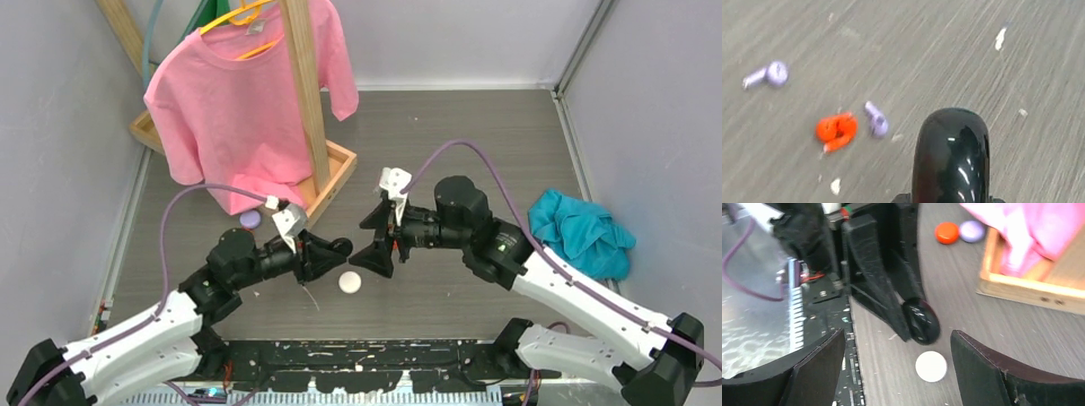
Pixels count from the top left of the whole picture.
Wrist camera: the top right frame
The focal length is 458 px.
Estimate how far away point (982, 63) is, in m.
0.435
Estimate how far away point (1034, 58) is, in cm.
46.0
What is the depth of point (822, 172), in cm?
32.8
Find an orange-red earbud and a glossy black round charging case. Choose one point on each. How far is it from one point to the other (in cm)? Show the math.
Orange-red earbud: at (836, 130), depth ≈ 34.1 cm
Glossy black round charging case: at (951, 193), depth ≈ 11.4 cm
Offset in the image plane ≈ 9.0 cm
Depth offset = 34.1 − 11.4 = 22.7 cm
Distance = √(offset in the image plane² + depth offset²) = √(9.0² + 22.7²) = 24.4 cm
